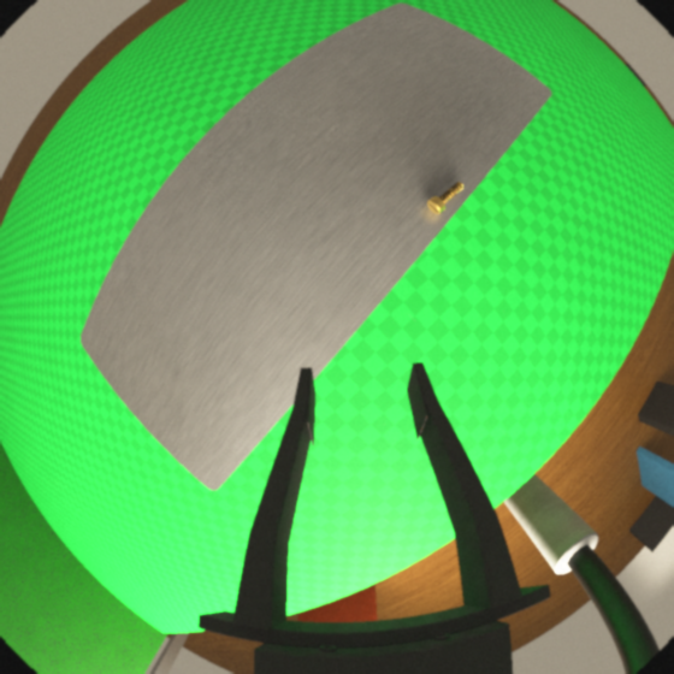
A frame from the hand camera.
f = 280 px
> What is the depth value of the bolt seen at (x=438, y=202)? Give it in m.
Approx. 0.207 metres
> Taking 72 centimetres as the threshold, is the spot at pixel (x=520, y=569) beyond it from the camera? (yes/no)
Yes
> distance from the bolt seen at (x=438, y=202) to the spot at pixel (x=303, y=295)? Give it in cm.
Approx. 14.1 centimetres
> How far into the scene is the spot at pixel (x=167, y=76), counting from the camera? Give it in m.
Approx. 0.221 metres
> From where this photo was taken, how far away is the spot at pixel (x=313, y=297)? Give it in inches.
Approx. 9.2 inches
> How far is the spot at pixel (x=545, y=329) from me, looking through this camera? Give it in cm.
Approx. 22.4 centimetres
